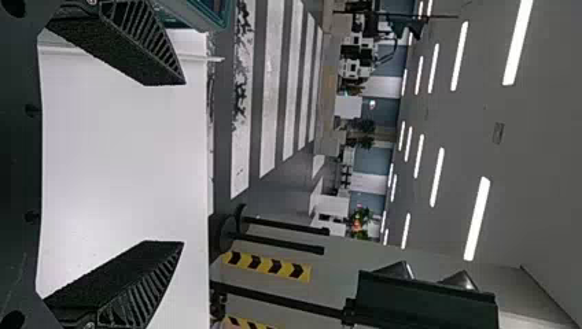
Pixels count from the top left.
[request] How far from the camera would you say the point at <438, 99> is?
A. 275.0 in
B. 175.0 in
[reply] A
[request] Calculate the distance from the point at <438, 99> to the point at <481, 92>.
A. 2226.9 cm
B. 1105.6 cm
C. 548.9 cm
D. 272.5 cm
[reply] D
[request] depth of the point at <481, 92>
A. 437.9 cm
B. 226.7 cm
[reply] A
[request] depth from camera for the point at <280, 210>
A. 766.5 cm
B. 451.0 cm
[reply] B
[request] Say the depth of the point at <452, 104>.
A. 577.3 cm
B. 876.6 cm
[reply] A
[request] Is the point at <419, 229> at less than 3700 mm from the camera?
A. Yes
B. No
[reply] B
